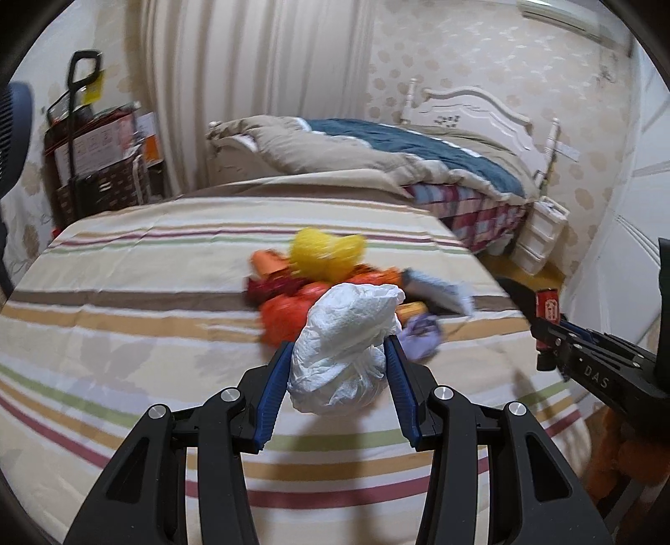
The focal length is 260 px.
The distance between the camera and the crumpled white paper wad @ x=344, y=348 comes out to 10 cm.
Measured in 3D, the distance from the crumpled white paper wad @ x=344, y=348 to the striped tablecloth @ x=126, y=336 is 22 cm.
Looking through the camera, the striped tablecloth @ x=126, y=336 is about 18 cm away.
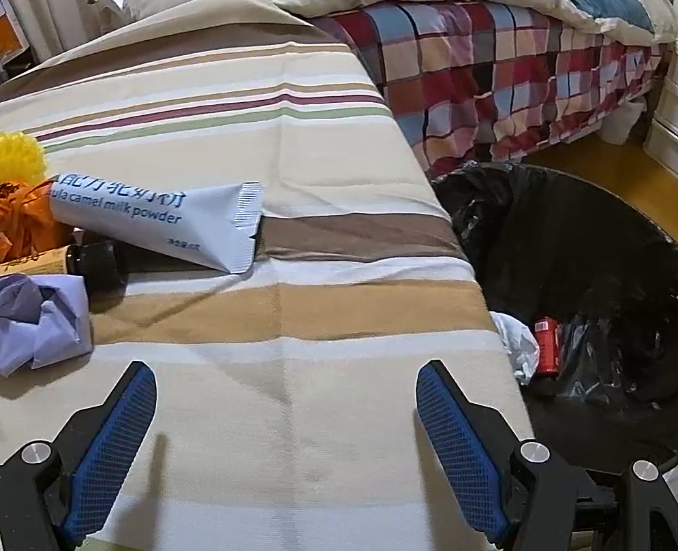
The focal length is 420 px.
The distance between the camera and the black-lined trash bin @ x=627, y=257 comes out to 31 cm.
Measured in 3D, the distance from the striped table cover @ x=287, y=257 to the black-lined trash bin @ x=627, y=257 is 32 cm.
Looking through the camera, the striped table cover @ x=287, y=257 is about 17 cm away.
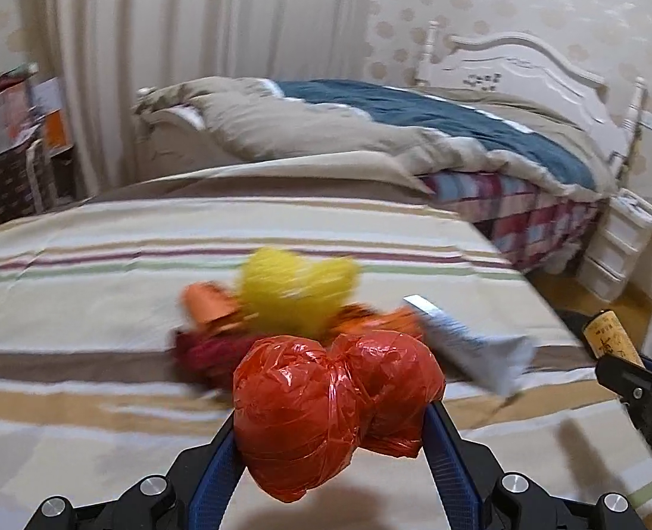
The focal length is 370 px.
The distance between the camera and the striped sheet @ x=34, y=387 comes out to 17 cm.
Measured in 3D, the distance from the crumpled red plastic bag @ x=335, y=408 to the striped sheet @ x=34, y=387 is 21 cm.
Looking through the camera, the crumpled red plastic bag @ x=335, y=408 is about 9 cm away.
